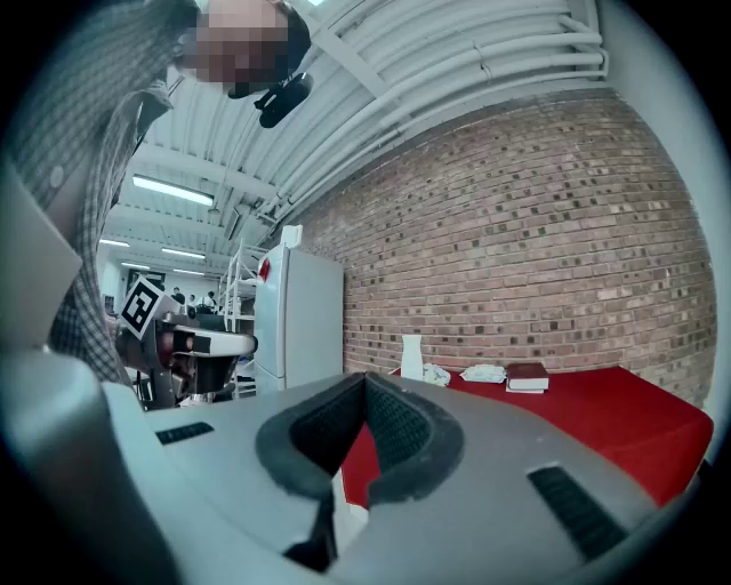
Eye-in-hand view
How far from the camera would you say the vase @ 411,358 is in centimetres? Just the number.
64
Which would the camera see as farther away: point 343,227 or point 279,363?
point 343,227
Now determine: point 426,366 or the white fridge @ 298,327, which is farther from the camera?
white fridge @ 298,327
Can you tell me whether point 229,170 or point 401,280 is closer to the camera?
point 401,280
